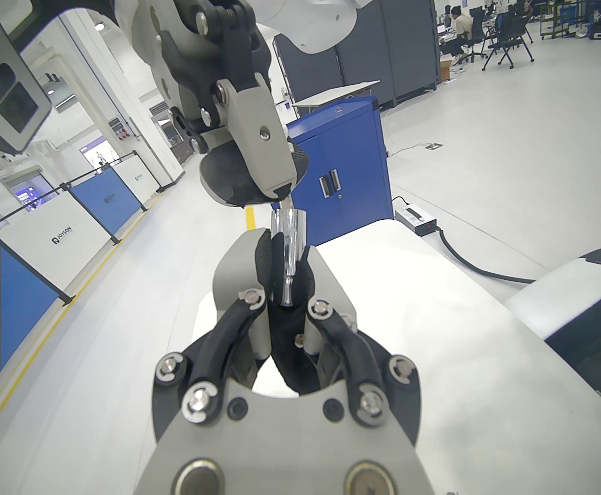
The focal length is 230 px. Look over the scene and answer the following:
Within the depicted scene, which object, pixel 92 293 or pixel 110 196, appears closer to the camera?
pixel 92 293

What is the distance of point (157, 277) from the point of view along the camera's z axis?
7.408ft

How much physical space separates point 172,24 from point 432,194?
1.96 meters

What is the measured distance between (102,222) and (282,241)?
4.78 m

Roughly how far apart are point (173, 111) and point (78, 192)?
4.71 metres

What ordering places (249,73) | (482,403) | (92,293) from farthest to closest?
(92,293)
(482,403)
(249,73)

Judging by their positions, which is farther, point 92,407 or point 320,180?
point 92,407

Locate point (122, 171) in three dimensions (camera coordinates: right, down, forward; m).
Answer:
(-3.550, -1.726, 4.672)

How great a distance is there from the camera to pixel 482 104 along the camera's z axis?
8.428 feet

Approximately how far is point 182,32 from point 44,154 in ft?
23.90

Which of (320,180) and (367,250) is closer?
(367,250)

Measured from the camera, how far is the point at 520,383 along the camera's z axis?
257 mm

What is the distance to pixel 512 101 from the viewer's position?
2339 mm

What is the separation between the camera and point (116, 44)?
4781 millimetres

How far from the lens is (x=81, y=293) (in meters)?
2.73

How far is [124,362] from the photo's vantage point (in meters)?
1.48

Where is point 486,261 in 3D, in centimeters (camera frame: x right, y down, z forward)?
(98.6, 5.1, 106.7)

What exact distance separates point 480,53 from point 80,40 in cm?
795.1

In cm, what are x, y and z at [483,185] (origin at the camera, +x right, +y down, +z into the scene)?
(137.2, -46.3, 149.9)

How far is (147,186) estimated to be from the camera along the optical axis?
17.408ft

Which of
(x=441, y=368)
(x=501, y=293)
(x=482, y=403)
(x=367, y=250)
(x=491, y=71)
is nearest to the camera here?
(x=482, y=403)

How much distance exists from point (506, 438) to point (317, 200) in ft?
3.47

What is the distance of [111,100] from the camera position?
4.52 m
